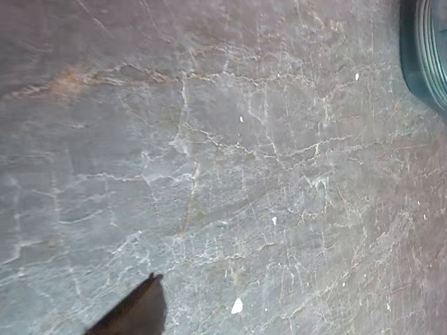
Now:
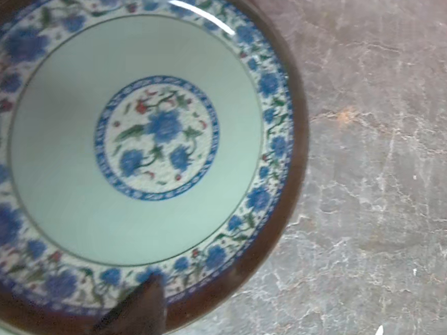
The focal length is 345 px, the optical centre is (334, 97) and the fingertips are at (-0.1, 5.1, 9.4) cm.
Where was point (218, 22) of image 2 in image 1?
out of view
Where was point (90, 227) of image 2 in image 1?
out of view
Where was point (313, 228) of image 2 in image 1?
[56, 250]
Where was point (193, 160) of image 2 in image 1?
out of view
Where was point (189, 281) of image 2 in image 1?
out of view
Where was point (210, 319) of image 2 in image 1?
out of view
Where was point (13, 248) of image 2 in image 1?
out of view
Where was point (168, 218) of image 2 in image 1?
out of view
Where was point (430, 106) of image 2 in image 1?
[242, 27]
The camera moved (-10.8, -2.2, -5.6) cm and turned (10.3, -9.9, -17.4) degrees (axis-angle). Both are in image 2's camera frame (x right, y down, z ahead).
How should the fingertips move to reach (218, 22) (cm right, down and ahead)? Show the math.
In image 1: out of view, so can't triangulate
Estimated depth ≈ 17.9 cm
Right of the camera ≈ -6.0 cm
Down from the camera ≈ -3.6 cm
Offset = (right, down, depth) − fingertips = (-6.0, -3.6, 17.9) − (-0.1, 5.1, 9.4) = (-5.9, -8.7, 8.5) cm
Between the fingers? no
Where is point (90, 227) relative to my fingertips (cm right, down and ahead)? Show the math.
In image 1: out of view, so can't triangulate
Estimated depth ≈ 14.4 cm
Right of the camera ≈ -10.2 cm
Down from the camera ≈ 5.1 cm
Offset = (right, down, depth) − fingertips = (-10.2, 5.1, 14.4) − (-0.1, 5.1, 9.4) = (-10.1, 0.0, 5.0) cm
Between the fingers? no
